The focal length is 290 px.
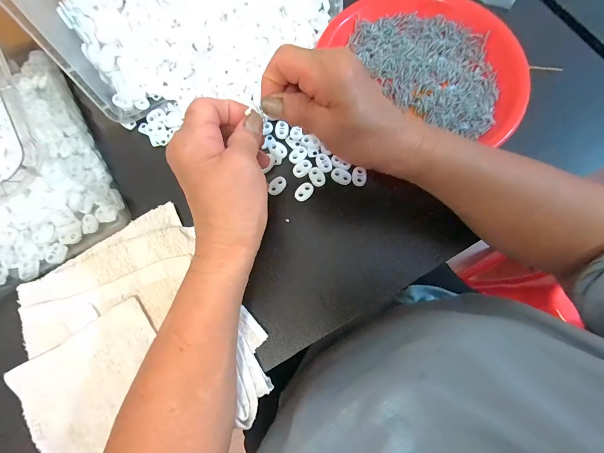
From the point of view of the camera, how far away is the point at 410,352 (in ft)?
0.844

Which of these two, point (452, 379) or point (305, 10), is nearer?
point (452, 379)

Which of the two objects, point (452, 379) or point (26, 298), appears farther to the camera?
point (26, 298)

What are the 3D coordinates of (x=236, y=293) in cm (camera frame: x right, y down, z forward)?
(-4.8, 5.0, 21.7)

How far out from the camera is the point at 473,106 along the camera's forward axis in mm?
325

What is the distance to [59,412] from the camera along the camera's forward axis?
25.1 cm

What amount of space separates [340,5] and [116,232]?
1.179 ft

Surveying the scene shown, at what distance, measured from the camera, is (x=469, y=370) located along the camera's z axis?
0.207 meters

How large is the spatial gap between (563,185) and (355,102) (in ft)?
0.629

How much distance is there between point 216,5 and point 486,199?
34.0 cm

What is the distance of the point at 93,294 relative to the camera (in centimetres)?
27.8

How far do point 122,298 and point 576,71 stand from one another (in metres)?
0.597

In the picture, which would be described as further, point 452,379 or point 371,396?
point 371,396

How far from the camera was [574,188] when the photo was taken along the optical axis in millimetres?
240

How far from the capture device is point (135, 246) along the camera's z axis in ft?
0.953

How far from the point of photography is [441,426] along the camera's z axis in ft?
0.618

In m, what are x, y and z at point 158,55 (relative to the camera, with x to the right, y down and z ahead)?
(-0.159, -0.190, 0.323)

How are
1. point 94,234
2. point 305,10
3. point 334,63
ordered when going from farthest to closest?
point 305,10
point 94,234
point 334,63

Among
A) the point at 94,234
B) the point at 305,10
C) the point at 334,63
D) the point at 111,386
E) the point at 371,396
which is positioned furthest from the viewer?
the point at 305,10

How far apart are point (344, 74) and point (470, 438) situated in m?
0.240

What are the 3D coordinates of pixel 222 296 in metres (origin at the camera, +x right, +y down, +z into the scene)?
(-0.055, 0.048, 0.202)

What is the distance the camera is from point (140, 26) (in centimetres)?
31.4

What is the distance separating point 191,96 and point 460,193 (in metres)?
0.301
